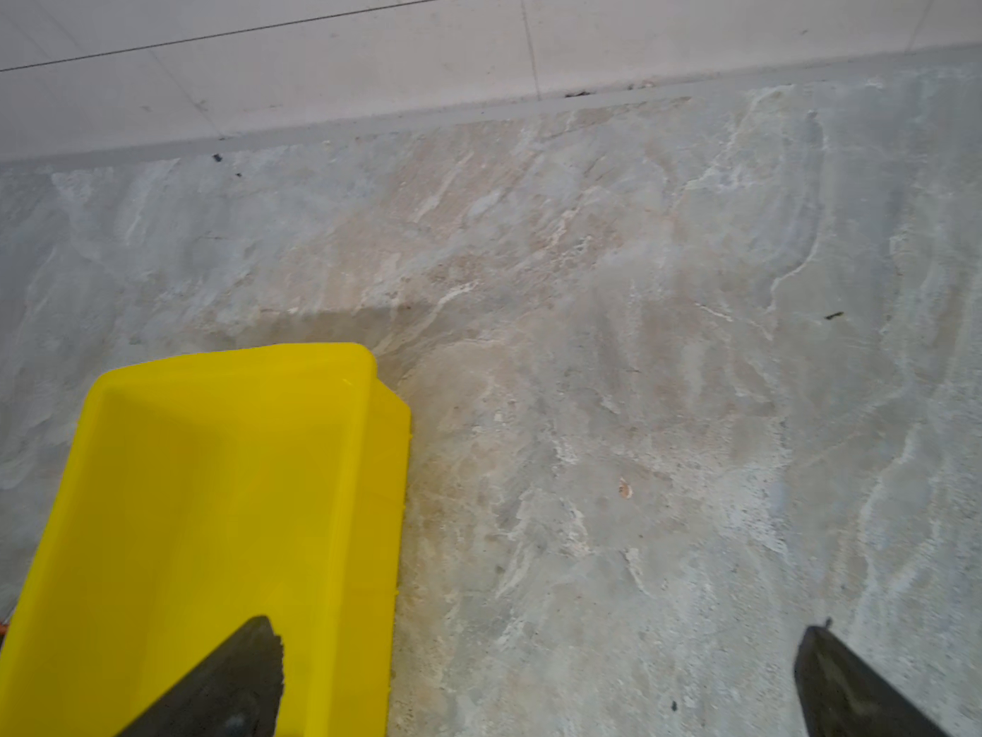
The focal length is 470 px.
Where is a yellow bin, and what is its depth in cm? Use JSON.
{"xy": [226, 514], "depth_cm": 32.3}
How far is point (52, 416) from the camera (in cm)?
37.9
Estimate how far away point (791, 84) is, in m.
0.380
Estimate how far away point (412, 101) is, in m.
0.432
